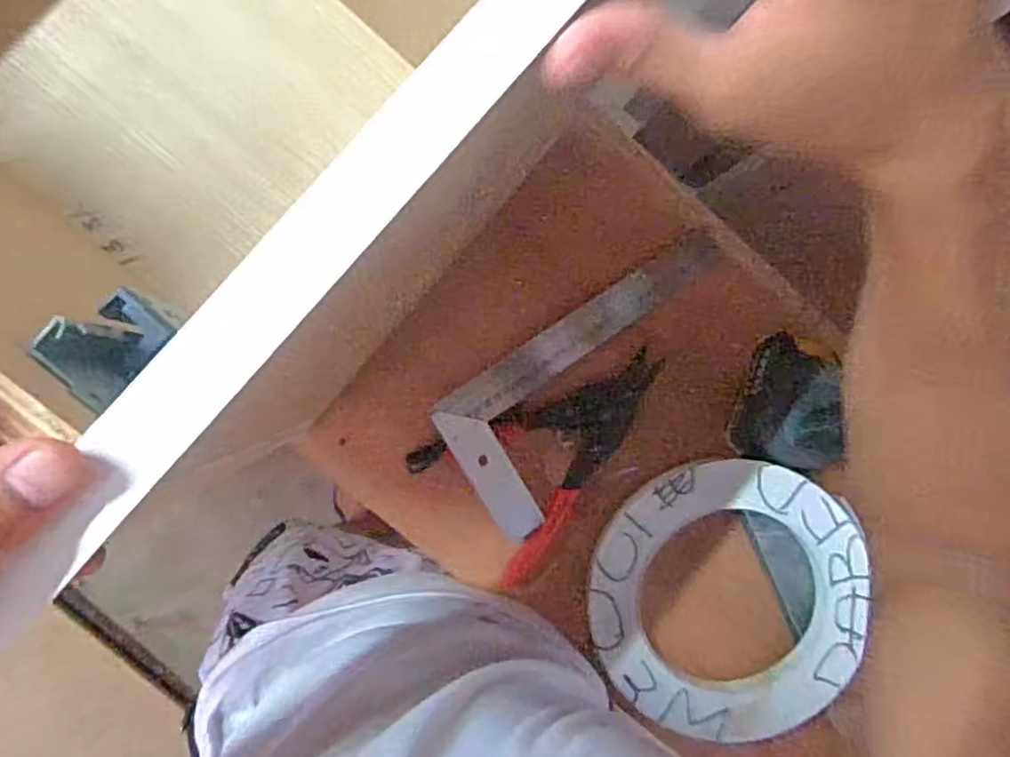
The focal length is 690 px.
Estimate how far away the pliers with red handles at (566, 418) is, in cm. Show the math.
Opposite edges: (645, 347), (507, 588)
True span ~ 23.7 cm
Apparent span = sqrt((645 - 507)**2 + (588 - 347)**2) = 278 px
Distance = focal length * true span / apparent span = 690 * 23.7 / 278 = 58.8 cm
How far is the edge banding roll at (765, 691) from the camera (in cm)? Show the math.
Opposite edges: (731, 458), (731, 744)
True span ~ 24.9 cm
Apparent span = 744 - 458 = 286 px
Distance = focal length * true span / apparent span = 690 * 24.9 / 286 = 60.1 cm
